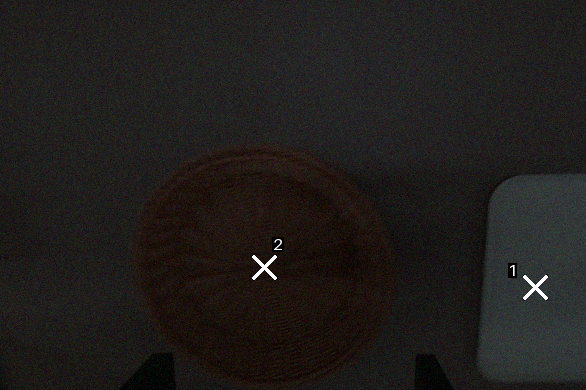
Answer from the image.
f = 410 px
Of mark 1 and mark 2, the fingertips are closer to mark 2.
